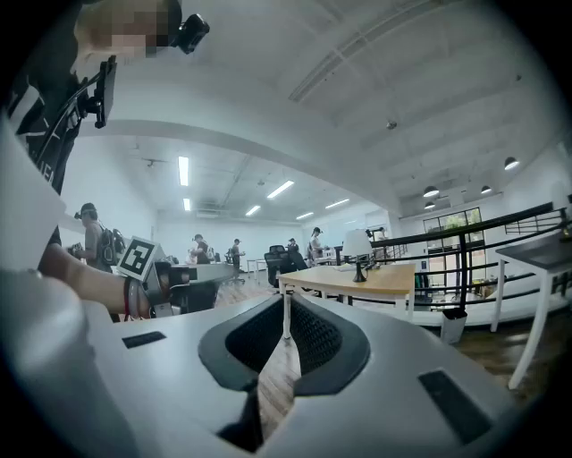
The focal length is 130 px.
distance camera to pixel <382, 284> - 67 centimeters.
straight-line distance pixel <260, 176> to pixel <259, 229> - 304 centimeters.
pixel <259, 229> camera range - 673 centimeters.
